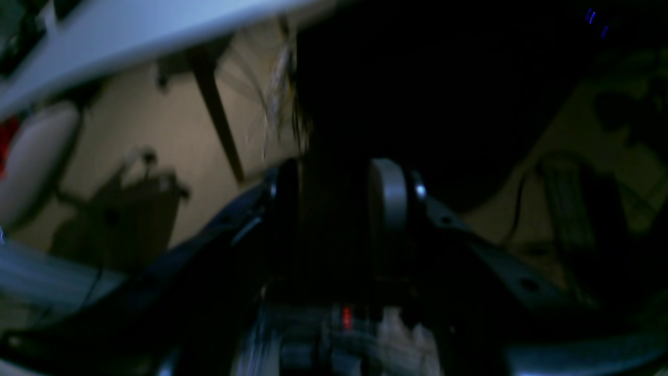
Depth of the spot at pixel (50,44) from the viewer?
Roughly 403 mm.
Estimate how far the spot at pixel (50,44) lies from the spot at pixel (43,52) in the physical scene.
My estimate is 18 mm.
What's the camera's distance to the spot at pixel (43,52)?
Estimated at 406 mm.
